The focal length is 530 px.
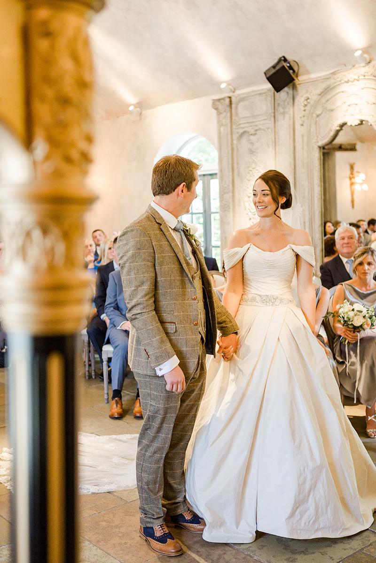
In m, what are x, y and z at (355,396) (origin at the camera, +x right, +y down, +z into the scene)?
(1.26, 0.86, 3.97)

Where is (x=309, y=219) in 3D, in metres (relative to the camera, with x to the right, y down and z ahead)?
(1.74, -0.89, 7.53)

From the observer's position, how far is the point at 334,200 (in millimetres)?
7621

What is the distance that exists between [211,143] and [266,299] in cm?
631

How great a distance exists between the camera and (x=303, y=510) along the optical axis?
8.21ft

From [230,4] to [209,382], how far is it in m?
5.66

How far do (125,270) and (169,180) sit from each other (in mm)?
468

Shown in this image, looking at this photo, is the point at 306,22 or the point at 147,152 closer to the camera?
the point at 306,22

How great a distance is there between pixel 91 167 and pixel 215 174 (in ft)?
31.8

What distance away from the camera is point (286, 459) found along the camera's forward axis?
254 cm

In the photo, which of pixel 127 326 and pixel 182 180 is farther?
pixel 127 326

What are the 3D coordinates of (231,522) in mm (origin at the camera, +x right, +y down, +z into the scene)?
(212, 1181, 2582)

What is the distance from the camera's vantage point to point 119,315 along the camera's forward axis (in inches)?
205

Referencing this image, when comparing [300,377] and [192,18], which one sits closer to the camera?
[300,377]

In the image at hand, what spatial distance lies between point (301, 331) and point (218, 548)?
117 cm

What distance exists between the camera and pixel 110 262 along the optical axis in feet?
19.0

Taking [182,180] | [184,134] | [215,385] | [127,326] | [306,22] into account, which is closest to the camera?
[182,180]

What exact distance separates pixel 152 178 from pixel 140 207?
765 centimetres

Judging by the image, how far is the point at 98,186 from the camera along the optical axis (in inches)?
420

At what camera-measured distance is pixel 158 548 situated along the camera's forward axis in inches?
98.7

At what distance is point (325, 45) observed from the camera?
22.6 ft

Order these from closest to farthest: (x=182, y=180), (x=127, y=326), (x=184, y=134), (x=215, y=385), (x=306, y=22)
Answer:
(x=182, y=180), (x=215, y=385), (x=127, y=326), (x=306, y=22), (x=184, y=134)

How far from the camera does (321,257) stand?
765cm
